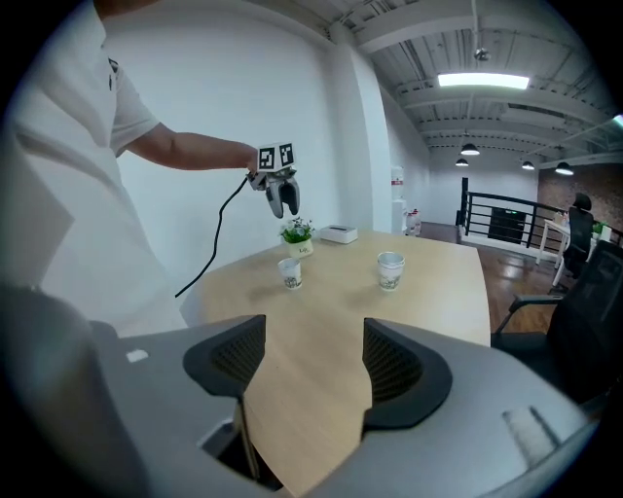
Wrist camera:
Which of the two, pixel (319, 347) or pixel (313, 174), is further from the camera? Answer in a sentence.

Pixel (313, 174) is farther.

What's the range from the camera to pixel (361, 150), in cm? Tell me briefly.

105.7 centimetres or so.

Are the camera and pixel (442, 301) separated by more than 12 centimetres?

Yes.

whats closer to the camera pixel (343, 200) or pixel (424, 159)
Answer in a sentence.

It's pixel (343, 200).

